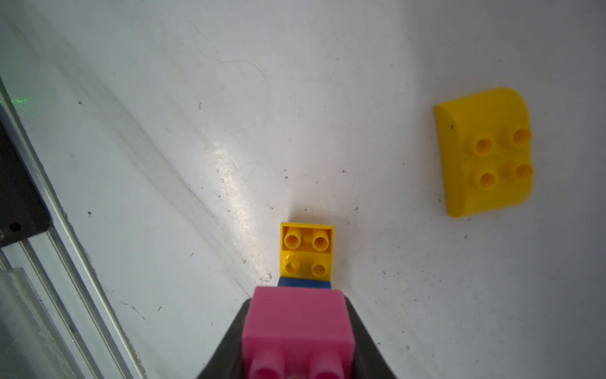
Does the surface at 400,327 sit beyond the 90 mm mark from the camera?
yes
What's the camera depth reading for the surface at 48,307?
182 mm
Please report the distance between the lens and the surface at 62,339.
188 mm
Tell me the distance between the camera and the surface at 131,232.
158 mm
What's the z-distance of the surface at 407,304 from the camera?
146 mm
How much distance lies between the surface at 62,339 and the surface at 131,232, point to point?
130 mm
